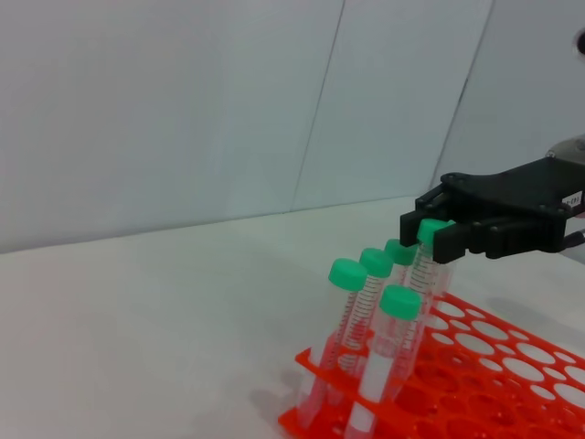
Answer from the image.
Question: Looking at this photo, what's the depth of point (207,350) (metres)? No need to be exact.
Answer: The depth is 0.42 metres.

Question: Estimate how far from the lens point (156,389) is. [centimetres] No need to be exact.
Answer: 36 centimetres or so.

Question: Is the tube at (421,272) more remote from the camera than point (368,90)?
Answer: no

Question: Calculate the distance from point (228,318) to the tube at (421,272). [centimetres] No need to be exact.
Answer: I get 17 centimetres.

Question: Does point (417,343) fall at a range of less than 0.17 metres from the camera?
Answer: no

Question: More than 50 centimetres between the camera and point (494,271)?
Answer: yes

